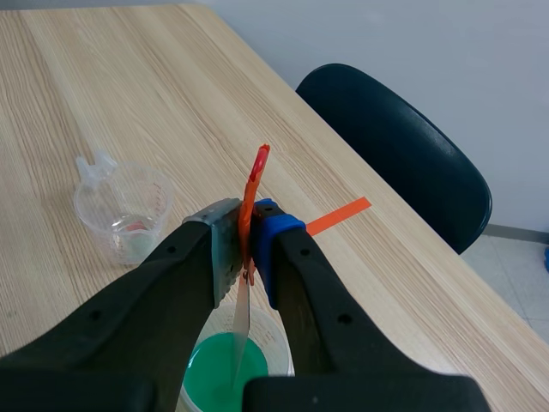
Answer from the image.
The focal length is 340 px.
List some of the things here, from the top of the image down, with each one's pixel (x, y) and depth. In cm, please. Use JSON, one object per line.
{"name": "dark green chair", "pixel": [402, 146], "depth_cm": 59.1}
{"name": "clear plastic measuring cup", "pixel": [125, 206], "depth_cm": 42.8}
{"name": "orange paper strip", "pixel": [329, 220], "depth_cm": 49.6}
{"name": "clear plastic measuring cup", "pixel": [264, 332], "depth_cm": 31.7}
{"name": "cup with green liquid", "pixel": [208, 385], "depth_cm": 32.1}

